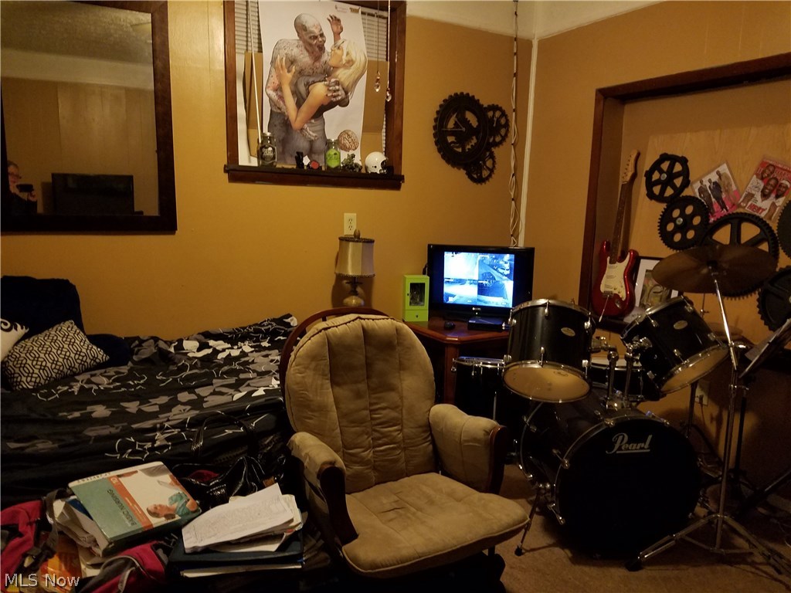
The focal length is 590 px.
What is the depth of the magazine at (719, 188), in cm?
295.4
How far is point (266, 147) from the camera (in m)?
2.932
